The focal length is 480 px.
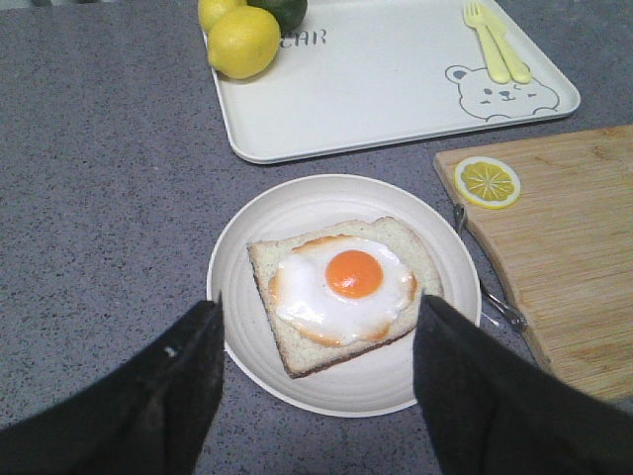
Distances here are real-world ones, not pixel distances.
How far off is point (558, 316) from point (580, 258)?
6.1 centimetres

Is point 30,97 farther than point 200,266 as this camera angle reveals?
Yes

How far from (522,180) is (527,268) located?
9.5 centimetres

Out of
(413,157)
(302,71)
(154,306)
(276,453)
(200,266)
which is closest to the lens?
(276,453)

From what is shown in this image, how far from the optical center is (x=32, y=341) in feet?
1.107

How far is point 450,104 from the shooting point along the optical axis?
20.30 inches

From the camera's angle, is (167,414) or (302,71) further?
(302,71)

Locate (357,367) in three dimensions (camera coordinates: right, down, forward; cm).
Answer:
(2.8, 10.5, 33.7)

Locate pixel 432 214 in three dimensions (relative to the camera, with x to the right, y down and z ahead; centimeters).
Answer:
(9.3, -0.1, 39.1)

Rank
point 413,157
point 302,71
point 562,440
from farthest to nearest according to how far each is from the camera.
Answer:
1. point 302,71
2. point 413,157
3. point 562,440

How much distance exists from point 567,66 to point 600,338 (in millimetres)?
354

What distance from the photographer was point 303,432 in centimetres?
31.3

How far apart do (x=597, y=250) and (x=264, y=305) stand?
274mm

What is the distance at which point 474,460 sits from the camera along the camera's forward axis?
0.277ft

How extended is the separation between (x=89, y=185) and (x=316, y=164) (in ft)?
0.660

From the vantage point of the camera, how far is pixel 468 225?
41.2 centimetres

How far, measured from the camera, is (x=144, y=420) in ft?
0.238

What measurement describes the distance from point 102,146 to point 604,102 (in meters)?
0.524

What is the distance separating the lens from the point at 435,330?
0.332ft

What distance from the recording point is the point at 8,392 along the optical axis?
316 millimetres

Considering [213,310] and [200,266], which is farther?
[200,266]

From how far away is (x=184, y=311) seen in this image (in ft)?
1.175

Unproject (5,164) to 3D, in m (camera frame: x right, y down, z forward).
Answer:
(-0.276, -0.045, 0.433)
